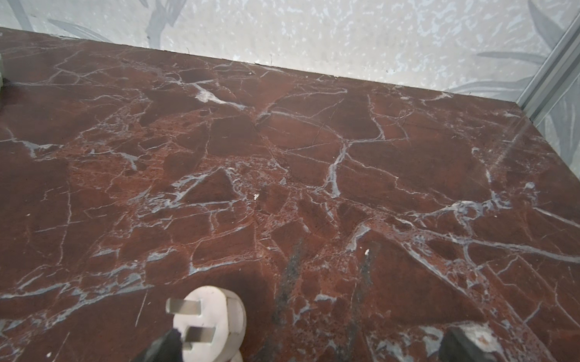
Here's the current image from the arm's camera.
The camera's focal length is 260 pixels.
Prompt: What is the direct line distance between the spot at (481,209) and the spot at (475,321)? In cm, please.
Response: 10.8 cm

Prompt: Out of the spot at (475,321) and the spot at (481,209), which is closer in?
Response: The spot at (475,321)

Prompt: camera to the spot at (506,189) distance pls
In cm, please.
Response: 25.2 cm

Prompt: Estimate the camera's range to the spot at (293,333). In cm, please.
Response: 15.8 cm

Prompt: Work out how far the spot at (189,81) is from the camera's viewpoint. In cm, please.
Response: 35.5 cm

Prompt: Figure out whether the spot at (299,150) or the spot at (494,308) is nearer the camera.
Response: The spot at (494,308)

